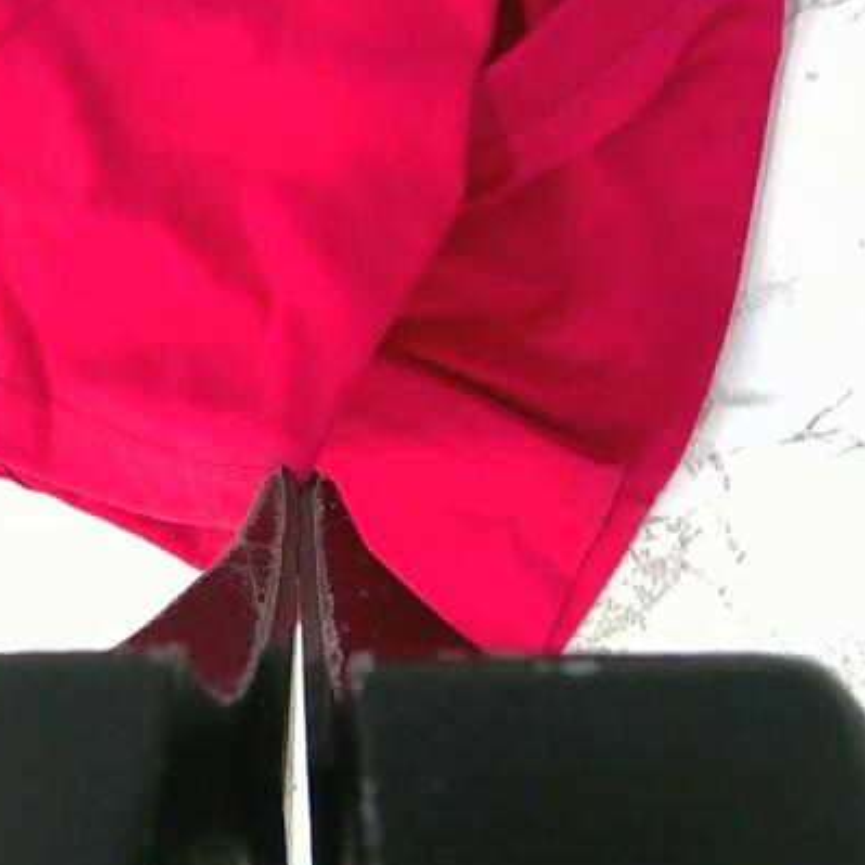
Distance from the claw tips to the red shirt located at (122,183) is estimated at 9.8 centimetres.
